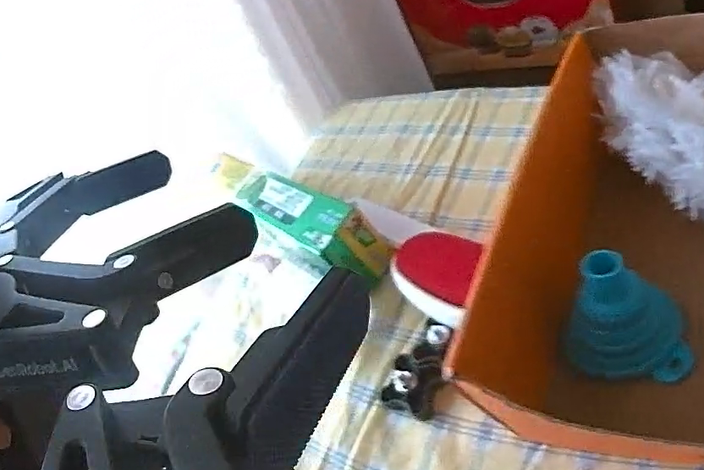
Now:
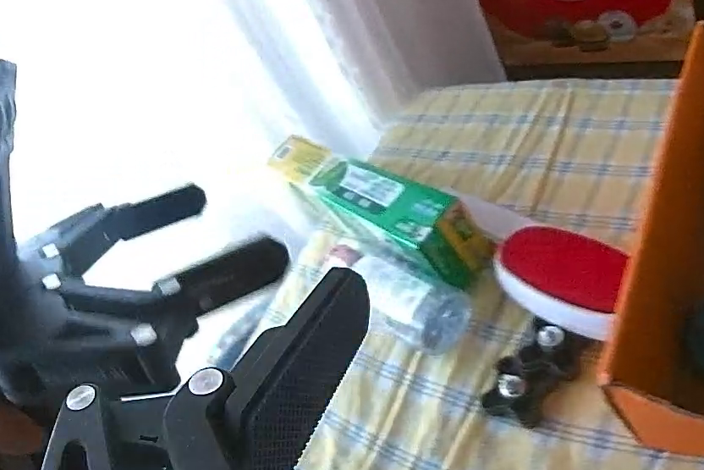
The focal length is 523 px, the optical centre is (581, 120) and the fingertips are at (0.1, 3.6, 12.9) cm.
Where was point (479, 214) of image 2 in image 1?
[378, 222]
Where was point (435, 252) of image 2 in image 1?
[337, 258]
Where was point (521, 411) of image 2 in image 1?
[415, 404]
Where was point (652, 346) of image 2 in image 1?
[508, 345]
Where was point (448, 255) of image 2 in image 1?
[350, 261]
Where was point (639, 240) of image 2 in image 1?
[491, 244]
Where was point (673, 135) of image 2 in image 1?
[535, 143]
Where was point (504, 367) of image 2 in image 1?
[399, 364]
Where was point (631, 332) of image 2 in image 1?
[480, 332]
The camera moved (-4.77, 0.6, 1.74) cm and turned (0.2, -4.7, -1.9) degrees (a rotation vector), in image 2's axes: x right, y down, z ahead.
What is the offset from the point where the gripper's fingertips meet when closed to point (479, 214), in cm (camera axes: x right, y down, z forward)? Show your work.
In image 1: (378, 222)
Lens distortion: too large to triangulate
Depth by eye ≈ 35.2 cm
Right of the camera ≈ -7.1 cm
Down from the camera ≈ 6.5 cm
Offset = (right, down, depth) − fingertips = (-7.1, 6.5, 35.2) − (0.1, 3.6, 12.9) = (-7.2, 2.9, 22.3) cm
If I closed now, would that point be between the fingertips? no
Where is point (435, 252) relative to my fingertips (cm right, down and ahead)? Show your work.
In image 1: (337, 258)
Lens distortion: too large to triangulate
Depth by eye ≈ 29.9 cm
Right of the camera ≈ -8.8 cm
Down from the camera ≈ 7.9 cm
Offset = (right, down, depth) − fingertips = (-8.8, 7.9, 29.9) − (0.1, 3.6, 12.9) = (-8.9, 4.3, 17.0) cm
If I closed now, would that point be between the fingertips? no
